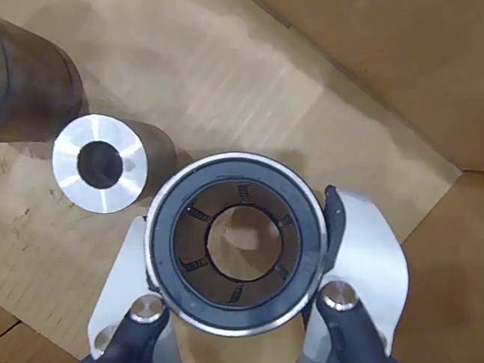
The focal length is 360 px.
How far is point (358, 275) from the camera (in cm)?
8.9
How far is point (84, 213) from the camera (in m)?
0.191
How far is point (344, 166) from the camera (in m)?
0.180
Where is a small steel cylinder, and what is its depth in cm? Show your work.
Position in the image: (109, 163)
Edge pixels: (103, 212), (121, 120)
Size in pixels = sqrt((121 - 103)^2 + (212 - 120)^2) = 94 px
True size: about 3.6 cm
Depth = focal length * true size / size in pixels = 360 * 3.6 / 94 = 13.8 cm
